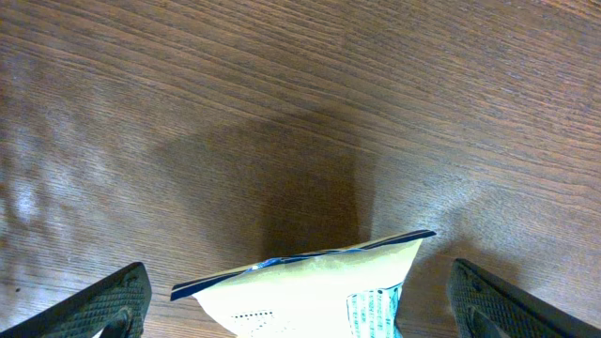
Is point (40, 238) or point (133, 56) the nearer one? Reply in plain English. Answer: Point (133, 56) is closer to the camera.
Distance from camera: which is greater, point (34, 294) or point (130, 26)? Reply in plain English. Answer: It's point (34, 294).
I'm wondering how far point (513, 83) is from point (133, 56). Reply in plain English. Answer: They're about 22.0 centimeters apart.
How far from the camera would you say point (279, 120) is? Reply in plain English. Answer: It's roughly 18.3 centimeters from the lens.
Range to point (205, 239)? Reply in plain English. Answer: About 21.2 centimeters from the camera.
